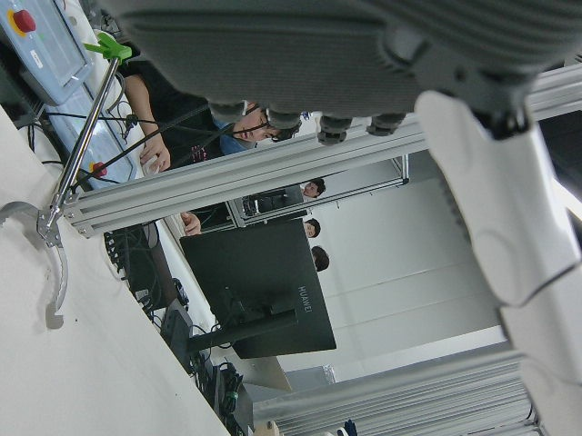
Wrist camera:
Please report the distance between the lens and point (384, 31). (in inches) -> 2.9
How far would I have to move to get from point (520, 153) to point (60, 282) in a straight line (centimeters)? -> 61.6
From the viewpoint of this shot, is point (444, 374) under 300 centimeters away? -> Yes
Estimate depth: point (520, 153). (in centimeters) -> 7.3
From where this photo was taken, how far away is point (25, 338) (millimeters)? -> 479
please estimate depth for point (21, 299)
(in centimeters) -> 48.7
